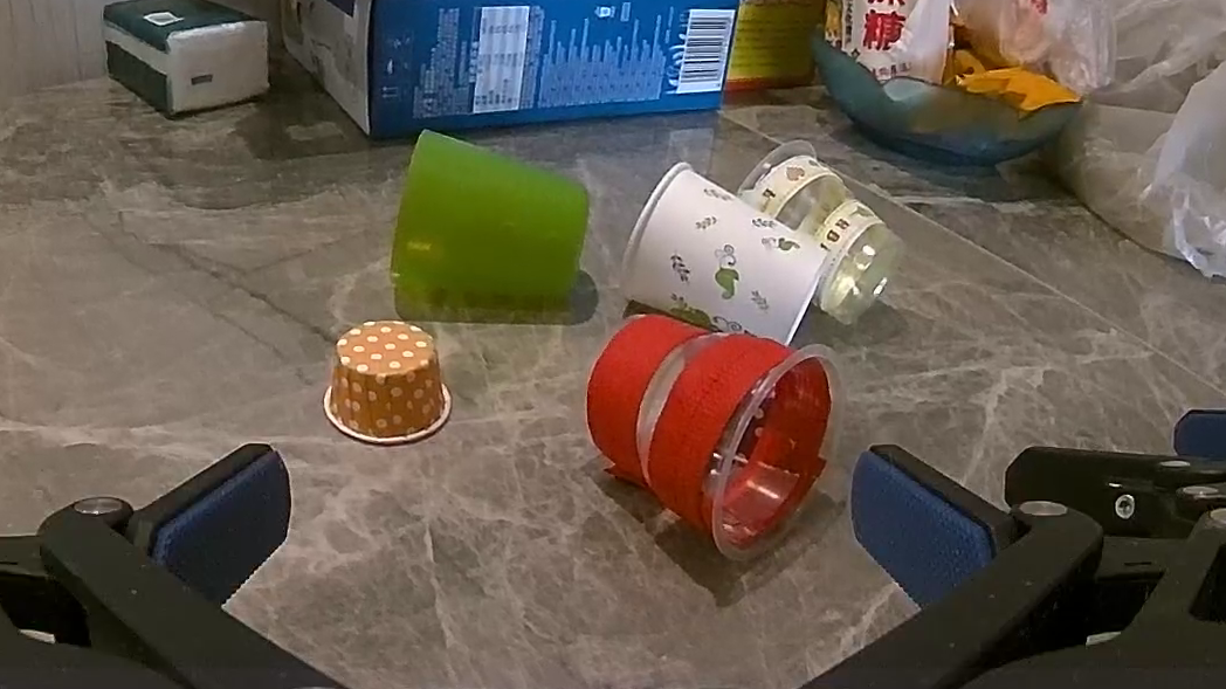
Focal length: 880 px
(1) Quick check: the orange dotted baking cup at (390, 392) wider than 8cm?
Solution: nope
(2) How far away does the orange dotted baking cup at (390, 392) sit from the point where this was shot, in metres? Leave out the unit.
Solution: 0.297
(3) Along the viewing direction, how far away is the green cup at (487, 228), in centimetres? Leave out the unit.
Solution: 37.0
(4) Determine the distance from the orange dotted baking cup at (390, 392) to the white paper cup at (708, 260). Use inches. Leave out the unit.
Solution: 5.7
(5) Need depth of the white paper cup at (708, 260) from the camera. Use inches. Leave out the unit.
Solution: 14.3
